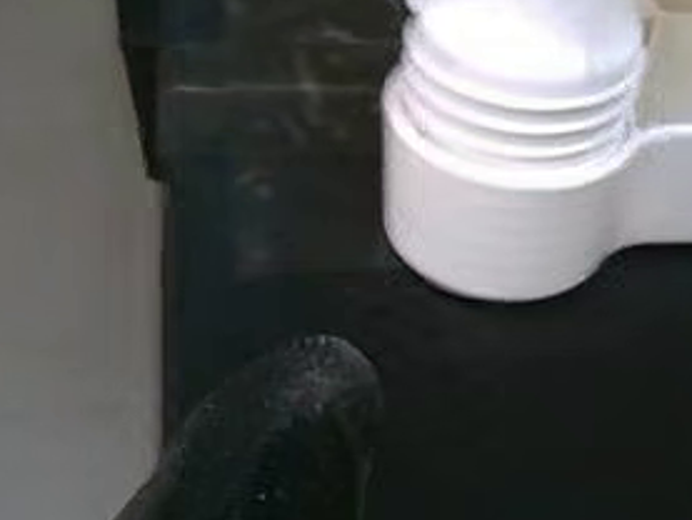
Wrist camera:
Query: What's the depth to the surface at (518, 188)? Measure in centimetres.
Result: 21.3 centimetres
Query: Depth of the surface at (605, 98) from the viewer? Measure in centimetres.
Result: 20.2 centimetres
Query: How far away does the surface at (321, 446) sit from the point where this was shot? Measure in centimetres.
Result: 8.4 centimetres
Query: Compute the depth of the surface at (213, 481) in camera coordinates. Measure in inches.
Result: 2.9 inches
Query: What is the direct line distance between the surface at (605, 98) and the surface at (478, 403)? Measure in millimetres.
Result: 71 millimetres
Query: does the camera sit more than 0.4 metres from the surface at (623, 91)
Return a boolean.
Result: False
